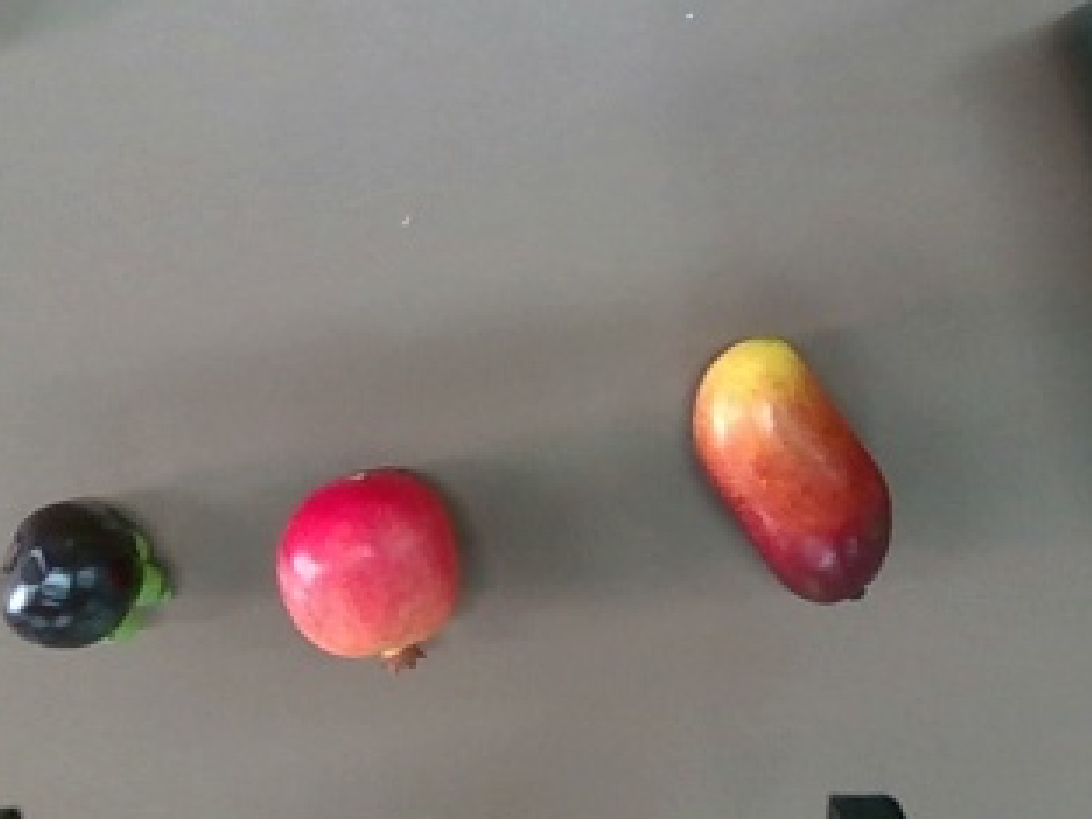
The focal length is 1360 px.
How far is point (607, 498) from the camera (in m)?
0.62
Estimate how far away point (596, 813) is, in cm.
65.4
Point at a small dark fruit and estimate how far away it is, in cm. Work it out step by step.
Location: (78, 575)
Edge pixels: (1, 574), (162, 574)
Size in the image = 162 - 1 = 161 px
Actual size ~ 6.9 cm
Distance = focal length * actual size / size in the image = 1360 * 6.9 / 161 = 58.3 cm
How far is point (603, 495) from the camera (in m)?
0.62
